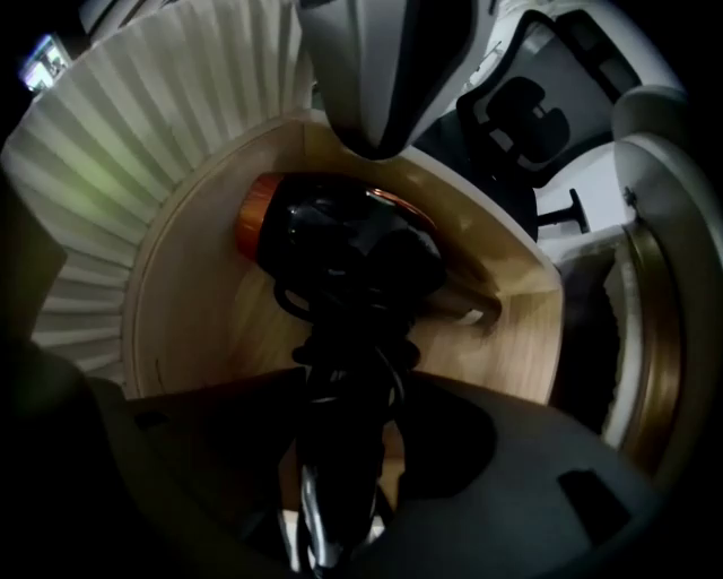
Question: Could you estimate how far the surface at 432,154 is from the camera (m)? Leave out the unit.
Answer: 0.369

